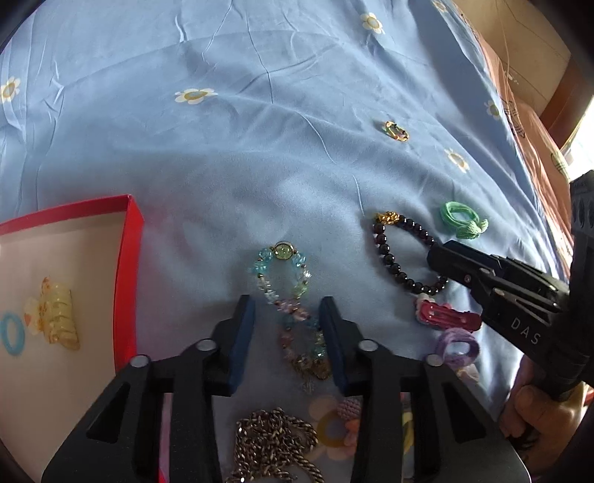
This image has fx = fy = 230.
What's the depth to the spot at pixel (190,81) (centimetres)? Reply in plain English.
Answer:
Along the camera's viewing axis, the spot at pixel (190,81) is 20.2 cm out.
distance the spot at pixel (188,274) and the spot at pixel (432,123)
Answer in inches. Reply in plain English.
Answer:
The estimated distance from the spot at pixel (432,123) to the spot at pixel (188,274) is 15.6 in.
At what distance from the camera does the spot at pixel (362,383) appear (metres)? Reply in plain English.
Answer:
From the lens, the spot at pixel (362,383) is about 0.064 m away.
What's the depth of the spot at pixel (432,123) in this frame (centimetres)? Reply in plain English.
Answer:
The range from the camera to the spot at pixel (432,123) is 27.9 cm.
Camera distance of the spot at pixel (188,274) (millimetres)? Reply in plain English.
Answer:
Seen from the camera, the spot at pixel (188,274) lies at a depth of 123 mm.
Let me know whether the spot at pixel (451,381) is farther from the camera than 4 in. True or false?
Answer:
False
